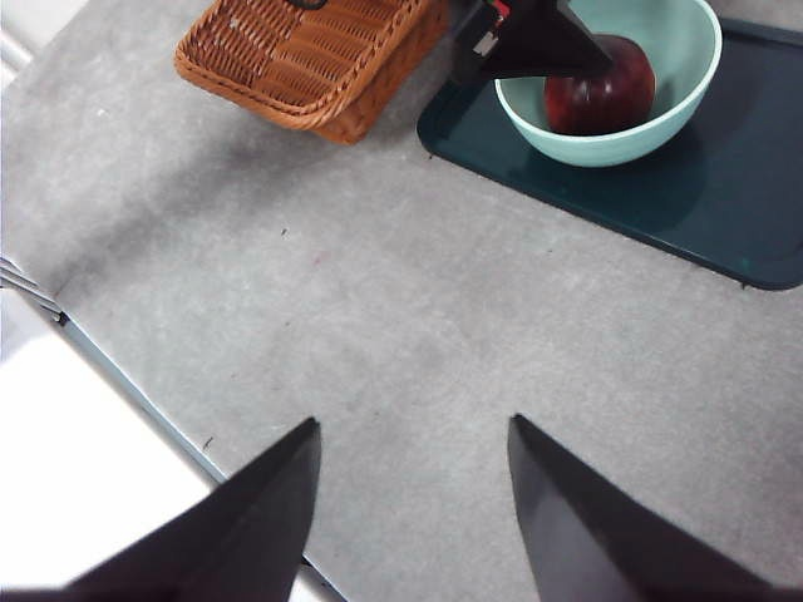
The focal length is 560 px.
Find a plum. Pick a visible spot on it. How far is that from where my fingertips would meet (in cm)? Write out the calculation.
Where the fingertips would meet: at (416, 435), depth ~ 12.3 cm
Plum: at (602, 92), depth ~ 31.0 cm
Ahead = object depth - fingertip depth = 31.0 - 12.3 = 18.7 cm
Right of the fingertips ~ 10.3 cm
Down from the fingertips ~ -14.3 cm
Distance = sqrt(ahead**2 + right**2 + down**2) = sqrt(18.7**2 + 10.3**2 + (-14.3)**2) = 25.7 cm
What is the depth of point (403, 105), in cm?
43.6
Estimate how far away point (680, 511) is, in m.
0.265
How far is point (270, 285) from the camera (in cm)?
40.4
